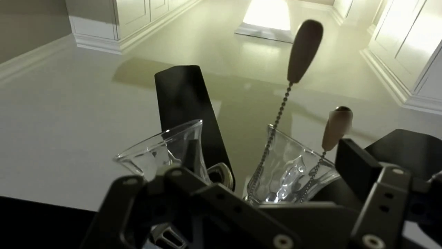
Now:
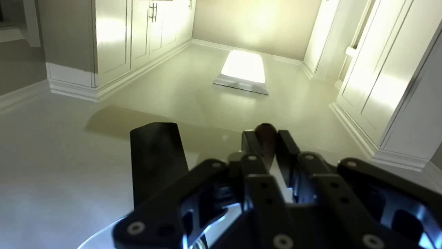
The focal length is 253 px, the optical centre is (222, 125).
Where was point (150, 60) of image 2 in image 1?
[170, 11]
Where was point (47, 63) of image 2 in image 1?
[70, 17]
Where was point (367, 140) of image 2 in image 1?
[400, 86]
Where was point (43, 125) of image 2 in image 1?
[74, 76]
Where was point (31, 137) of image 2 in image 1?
[65, 88]
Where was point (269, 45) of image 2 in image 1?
out of view
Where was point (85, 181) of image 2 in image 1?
[117, 125]
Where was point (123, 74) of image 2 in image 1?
[143, 26]
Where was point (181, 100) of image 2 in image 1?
[203, 50]
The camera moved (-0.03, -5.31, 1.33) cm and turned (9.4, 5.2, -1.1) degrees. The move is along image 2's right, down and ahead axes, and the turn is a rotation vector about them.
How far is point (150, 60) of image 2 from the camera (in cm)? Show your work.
Match in image 1: (170, 11)
Lens distortion: small
Without the rotation = (170, 11) rotated by (-9.4, -5.2, 1.1) degrees = (151, 55)
Shift in y = 55 - 60 = -5 px, too small to triangulate
Depth ≈ 247.1 cm
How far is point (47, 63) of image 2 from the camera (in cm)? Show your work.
Match in image 1: (70, 17)
Lens distortion: small
Without the rotation = (70, 17) rotated by (-9.4, -5.2, 1.1) degrees = (49, 55)
Shift in y = 55 - 63 = -8 px, too small to triangulate
Depth ≈ 156.8 cm
